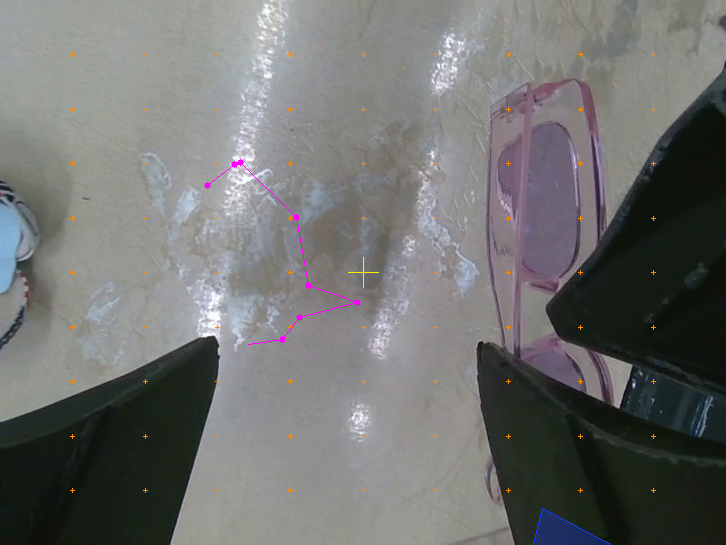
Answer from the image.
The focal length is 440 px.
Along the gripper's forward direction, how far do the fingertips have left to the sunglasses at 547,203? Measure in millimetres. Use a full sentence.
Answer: For the fingertips to be even with the sunglasses at 547,203, the arm must advance 29 mm.
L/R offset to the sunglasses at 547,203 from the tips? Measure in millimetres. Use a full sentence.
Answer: The horizontal offset in the image from the tool tip to the sunglasses at 547,203 is 64 mm right.
